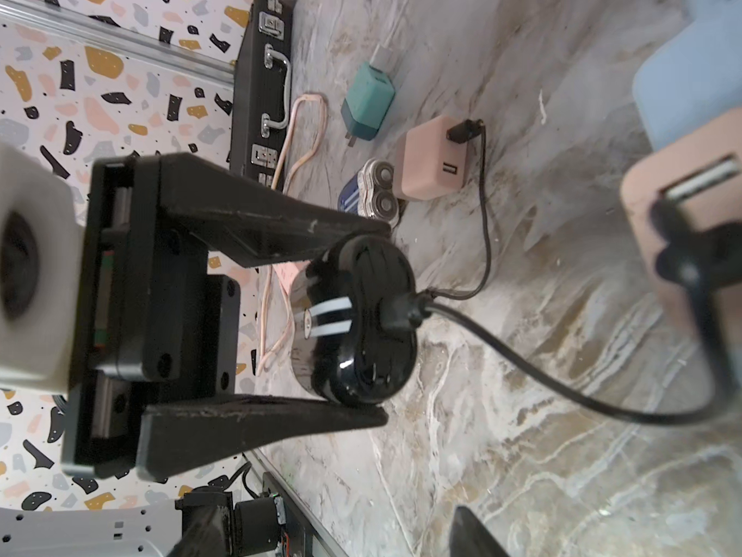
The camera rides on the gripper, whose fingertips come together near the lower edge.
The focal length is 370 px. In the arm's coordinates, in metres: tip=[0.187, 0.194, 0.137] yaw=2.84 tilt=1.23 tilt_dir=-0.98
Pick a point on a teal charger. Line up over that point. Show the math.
Teal charger: at (367, 111)
Going straight down, the gripper lands at: (624, 479)
Error right in the picture: about -0.157 m
Error up in the picture: about 0.252 m
Picture right, in the arm's axes = (cos(yaw), sin(yaw)) = (cos(2.84), sin(2.84)) = (-0.955, 0.297)
Picture up, in the arm's axes = (-sin(yaw), cos(yaw)) = (-0.297, -0.955)
Move = error right * picture right + error up * picture up = -0.157 * (-0.955, 0.297) + 0.252 * (-0.297, -0.955) = (0.075, -0.287) m
New position = tip + move = (0.187, 0.194) + (0.075, -0.287) = (0.262, -0.093) m
Distance to move = sqrt(0.075^2 + (-0.287)^2) = 0.297 m
Lined up before moving (within 0.02 m)? 0.297 >= 0.02, so no
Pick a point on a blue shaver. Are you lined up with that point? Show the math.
Blue shaver: at (374, 191)
Going straight down, the gripper lands at: (624, 479)
Error right in the picture: about -0.137 m
Error up in the picture: about 0.172 m
Picture right, in the arm's axes = (cos(yaw), sin(yaw)) = (cos(2.84), sin(2.84)) = (-0.955, 0.297)
Picture up, in the arm's axes = (-sin(yaw), cos(yaw)) = (-0.297, -0.955)
Move = error right * picture right + error up * picture up = -0.137 * (-0.955, 0.297) + 0.172 * (-0.297, -0.955) = (0.080, -0.205) m
New position = tip + move = (0.187, 0.194) + (0.080, -0.205) = (0.267, -0.011) m
Distance to move = sqrt(0.080^2 + (-0.205)^2) = 0.220 m
Lined up (within 0.02 m)? 0.220 >= 0.02, so no
